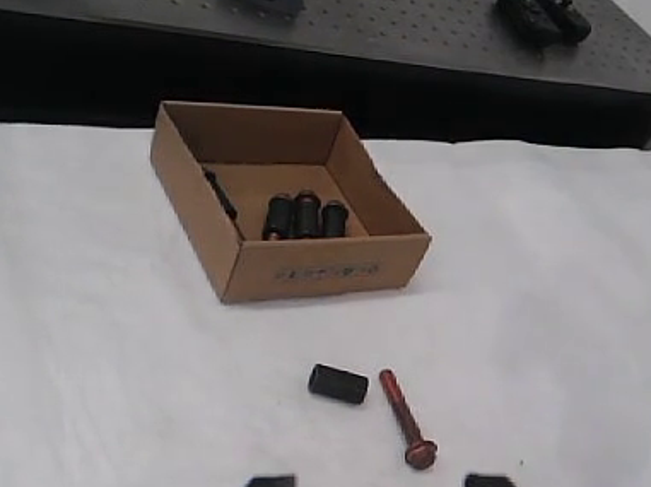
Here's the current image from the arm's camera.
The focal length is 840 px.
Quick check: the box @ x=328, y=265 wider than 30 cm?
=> no
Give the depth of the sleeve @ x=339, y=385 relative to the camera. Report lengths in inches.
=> I'd say 19.5 in.
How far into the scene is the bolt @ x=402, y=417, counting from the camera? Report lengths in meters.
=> I'd say 0.503 m.
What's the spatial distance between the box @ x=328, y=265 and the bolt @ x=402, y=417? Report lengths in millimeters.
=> 111 mm or so.
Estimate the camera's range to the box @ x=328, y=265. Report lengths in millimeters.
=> Estimated at 542 mm.
